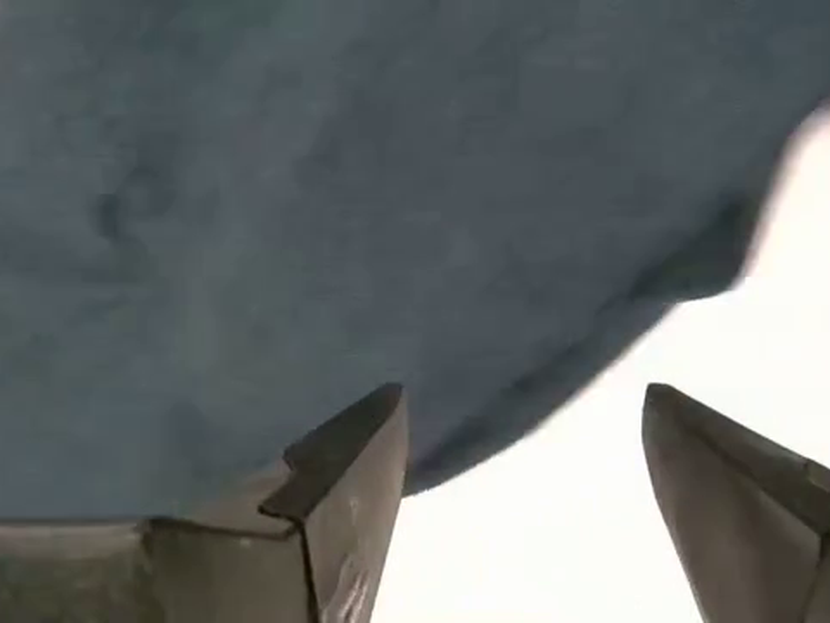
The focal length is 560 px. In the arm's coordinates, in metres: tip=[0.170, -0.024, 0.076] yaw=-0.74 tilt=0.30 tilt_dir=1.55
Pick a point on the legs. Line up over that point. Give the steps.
Legs: pixel (486, 435)
Where the gripper would land: (547, 345)
Gap right in the picture ~ -0.021 m
Gap up in the picture ~ -0.032 m
Picture right, in the arm's axes = (cos(yaw), sin(yaw)) = (cos(-0.74), sin(-0.74)) = (0.738, -0.674)
Picture up, in the arm's axes = (-sin(yaw), cos(yaw)) = (0.674, 0.738)
Move = gap right * picture right + gap up * picture up = -0.021 * (0.738, -0.674) + (-0.032) * (0.674, 0.738) = (-0.037, -0.009) m
New position = tip + move = (0.170, -0.024) + (-0.037, -0.009) = (0.133, -0.033) m
Length of the move = sqrt((-0.037)**2 + (-0.009)**2) = 0.038 m
Lined up before moving (within 0.02 m)? 0.038 >= 0.02, so no
